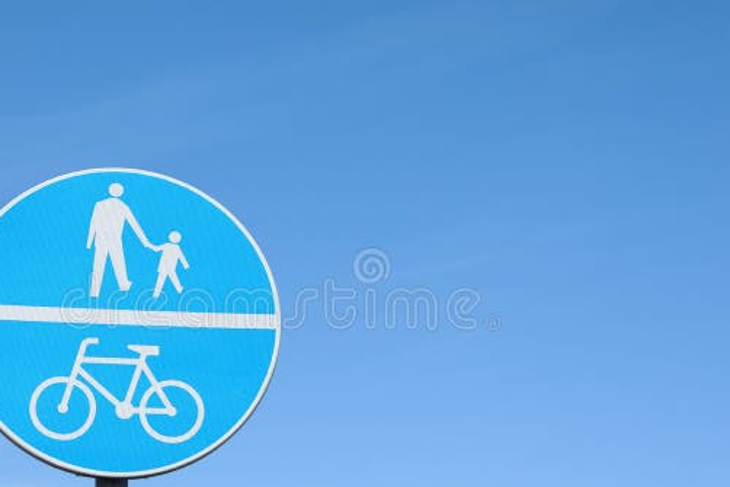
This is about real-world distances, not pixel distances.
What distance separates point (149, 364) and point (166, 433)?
266 mm

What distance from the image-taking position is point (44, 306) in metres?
5.02

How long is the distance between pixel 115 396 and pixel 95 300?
368 mm

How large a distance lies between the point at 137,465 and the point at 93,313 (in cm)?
58

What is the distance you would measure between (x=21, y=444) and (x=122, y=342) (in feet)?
1.69

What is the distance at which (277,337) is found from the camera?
5.21 meters

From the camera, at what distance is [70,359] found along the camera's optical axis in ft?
16.2

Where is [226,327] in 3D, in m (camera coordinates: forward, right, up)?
(5.19, -0.52, -0.32)

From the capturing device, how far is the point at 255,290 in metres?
5.21

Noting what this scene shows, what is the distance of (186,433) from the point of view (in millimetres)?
5055

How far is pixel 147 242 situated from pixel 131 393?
0.58m

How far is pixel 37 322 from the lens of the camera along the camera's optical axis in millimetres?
4981

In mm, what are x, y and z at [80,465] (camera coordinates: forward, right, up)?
(4927, -1026, -804)

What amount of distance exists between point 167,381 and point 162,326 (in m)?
0.21

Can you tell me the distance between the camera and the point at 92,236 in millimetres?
5111

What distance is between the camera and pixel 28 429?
4.86 meters

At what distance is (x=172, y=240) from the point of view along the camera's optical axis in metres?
5.21

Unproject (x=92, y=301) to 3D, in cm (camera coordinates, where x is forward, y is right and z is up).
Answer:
(505, -100, -21)
